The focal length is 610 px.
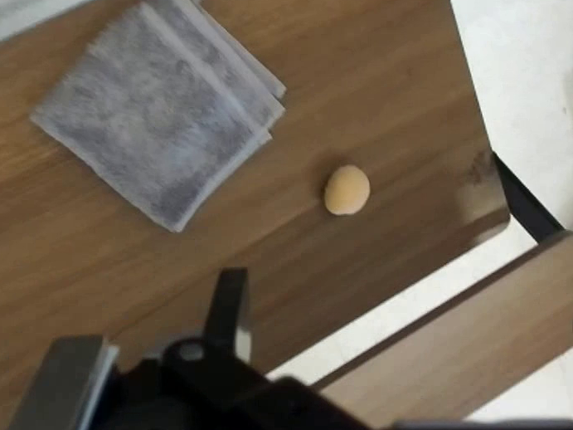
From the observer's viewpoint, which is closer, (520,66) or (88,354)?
(88,354)

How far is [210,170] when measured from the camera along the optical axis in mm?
607

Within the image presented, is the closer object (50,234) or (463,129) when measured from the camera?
(50,234)

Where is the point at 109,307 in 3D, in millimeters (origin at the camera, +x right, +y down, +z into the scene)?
(-178, 93, 622)

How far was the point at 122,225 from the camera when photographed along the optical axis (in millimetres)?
600

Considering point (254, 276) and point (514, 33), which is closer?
point (254, 276)

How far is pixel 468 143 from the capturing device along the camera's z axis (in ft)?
2.259

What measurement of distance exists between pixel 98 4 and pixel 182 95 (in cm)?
10.3

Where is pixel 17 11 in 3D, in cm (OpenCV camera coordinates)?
(-50.6, -38.5, 117.9)

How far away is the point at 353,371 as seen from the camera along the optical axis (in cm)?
60.3

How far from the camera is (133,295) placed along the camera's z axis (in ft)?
2.051

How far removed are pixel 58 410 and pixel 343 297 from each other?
61.3cm

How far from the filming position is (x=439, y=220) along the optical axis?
706mm

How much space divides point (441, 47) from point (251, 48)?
0.678 feet

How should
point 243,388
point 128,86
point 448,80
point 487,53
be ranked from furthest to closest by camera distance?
point 487,53 > point 448,80 > point 128,86 > point 243,388

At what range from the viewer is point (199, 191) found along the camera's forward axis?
60.9cm

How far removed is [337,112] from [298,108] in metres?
0.042

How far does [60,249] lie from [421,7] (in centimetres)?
43.0

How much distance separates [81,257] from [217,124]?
0.184 meters

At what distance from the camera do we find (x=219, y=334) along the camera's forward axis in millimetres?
126

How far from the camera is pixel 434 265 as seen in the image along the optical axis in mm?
720

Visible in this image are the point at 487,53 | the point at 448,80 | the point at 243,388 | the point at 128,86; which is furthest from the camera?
the point at 487,53

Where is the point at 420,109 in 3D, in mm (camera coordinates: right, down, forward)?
(146, -114, 656)
